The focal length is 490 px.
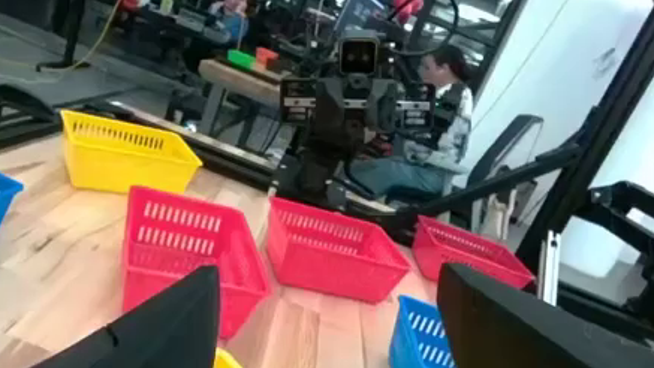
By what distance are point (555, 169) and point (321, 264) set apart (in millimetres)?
451

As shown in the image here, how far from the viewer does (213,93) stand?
220.2 cm

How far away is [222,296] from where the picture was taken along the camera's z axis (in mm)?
352

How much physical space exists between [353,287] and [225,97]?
1856 mm

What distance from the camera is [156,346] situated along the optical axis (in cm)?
6.6

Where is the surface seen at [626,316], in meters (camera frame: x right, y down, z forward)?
(0.499, 0.223, 0.844)

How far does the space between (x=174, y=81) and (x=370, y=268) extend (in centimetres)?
467.1

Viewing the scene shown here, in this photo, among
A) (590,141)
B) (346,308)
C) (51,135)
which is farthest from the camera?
(590,141)

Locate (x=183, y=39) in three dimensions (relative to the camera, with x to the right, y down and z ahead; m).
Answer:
(-1.352, -1.352, 4.481)

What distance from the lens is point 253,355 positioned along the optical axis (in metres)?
0.38

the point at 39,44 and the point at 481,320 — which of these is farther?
the point at 39,44

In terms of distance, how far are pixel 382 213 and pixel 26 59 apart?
4.52m

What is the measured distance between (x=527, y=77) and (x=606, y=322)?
4.27 meters

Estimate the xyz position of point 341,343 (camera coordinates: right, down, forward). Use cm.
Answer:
(1.3, 14.8, 44.8)

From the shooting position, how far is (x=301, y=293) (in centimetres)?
50.2

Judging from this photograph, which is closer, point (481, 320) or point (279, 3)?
point (481, 320)

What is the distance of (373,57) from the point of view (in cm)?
59.3

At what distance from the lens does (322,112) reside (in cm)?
59.3

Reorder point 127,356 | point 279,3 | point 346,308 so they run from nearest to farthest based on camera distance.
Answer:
point 127,356 → point 346,308 → point 279,3

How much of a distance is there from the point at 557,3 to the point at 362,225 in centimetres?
471.4

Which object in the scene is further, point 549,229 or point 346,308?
point 549,229

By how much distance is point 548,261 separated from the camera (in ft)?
2.50

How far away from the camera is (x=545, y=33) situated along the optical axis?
15.131 ft
